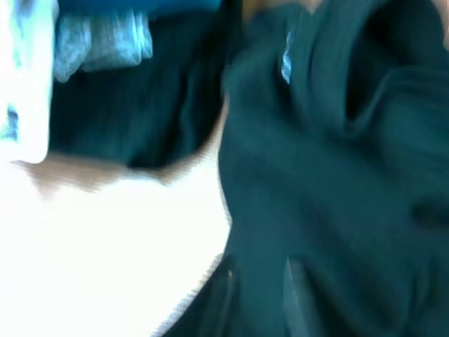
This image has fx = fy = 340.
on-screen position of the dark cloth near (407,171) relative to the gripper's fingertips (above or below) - above
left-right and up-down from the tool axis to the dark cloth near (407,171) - 8.6 centimeters right, 2.7 centimeters down
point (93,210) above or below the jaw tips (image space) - above
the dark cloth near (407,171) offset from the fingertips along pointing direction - 10.5 centimeters
